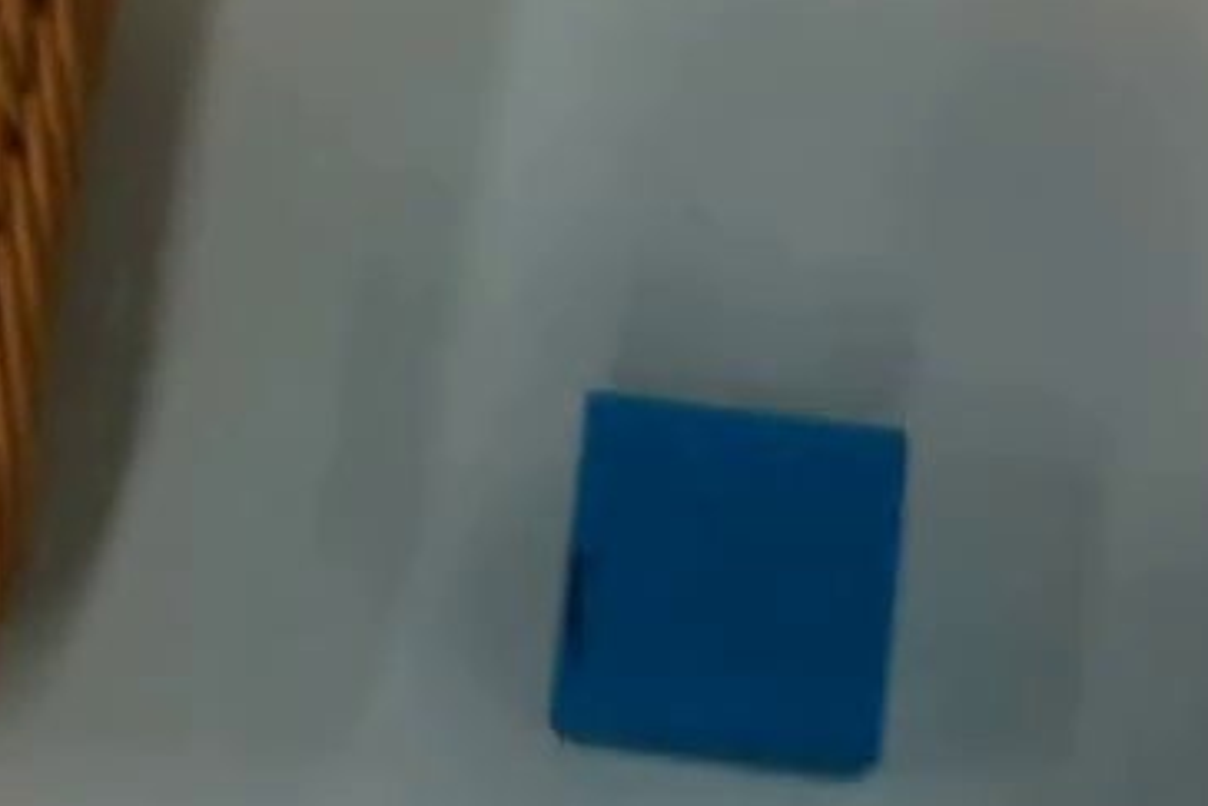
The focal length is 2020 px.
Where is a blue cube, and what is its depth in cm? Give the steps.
Location: (731, 572)
Edge pixels: (711, 759), (754, 413)
Span in pixels = √((754 − 711)² + (759 − 413)²) = 349 px
True span ≈ 5.2 cm
Distance = focal length × true span / span in pixels = 2020 × 5.2 / 349 = 30.1 cm
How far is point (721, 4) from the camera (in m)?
0.357
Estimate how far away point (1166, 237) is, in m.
0.350
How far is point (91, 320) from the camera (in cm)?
35.3
